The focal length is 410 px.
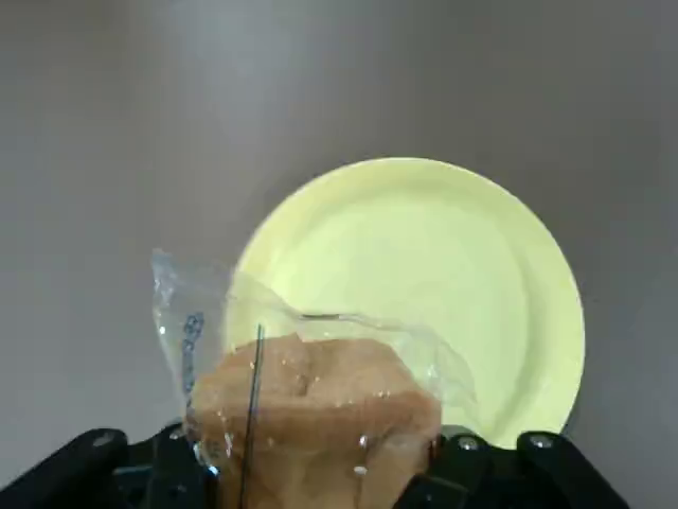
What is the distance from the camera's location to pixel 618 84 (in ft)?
0.771

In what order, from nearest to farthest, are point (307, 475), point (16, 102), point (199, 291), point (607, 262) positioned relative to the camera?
point (307, 475) < point (199, 291) < point (607, 262) < point (16, 102)

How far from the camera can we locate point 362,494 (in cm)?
9.3

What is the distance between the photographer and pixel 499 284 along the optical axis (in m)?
0.225

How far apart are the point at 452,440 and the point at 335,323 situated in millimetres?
119

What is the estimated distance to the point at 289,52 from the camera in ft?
0.819

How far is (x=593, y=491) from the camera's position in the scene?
84 mm

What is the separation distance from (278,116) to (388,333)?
0.143 m

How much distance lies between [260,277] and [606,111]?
219mm

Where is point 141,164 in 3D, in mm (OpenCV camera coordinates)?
(-122, -58, 249)

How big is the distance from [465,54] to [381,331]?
17.0 cm

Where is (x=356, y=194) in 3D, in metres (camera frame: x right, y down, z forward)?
(0.009, -0.037, 0.231)

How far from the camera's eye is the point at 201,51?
254mm

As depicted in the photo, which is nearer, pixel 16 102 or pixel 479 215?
pixel 479 215

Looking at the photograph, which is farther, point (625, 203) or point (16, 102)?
point (16, 102)

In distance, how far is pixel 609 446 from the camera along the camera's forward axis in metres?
0.217

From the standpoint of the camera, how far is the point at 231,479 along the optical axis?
91mm

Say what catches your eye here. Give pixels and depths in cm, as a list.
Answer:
- yellow plate (424,281): 22.9 cm
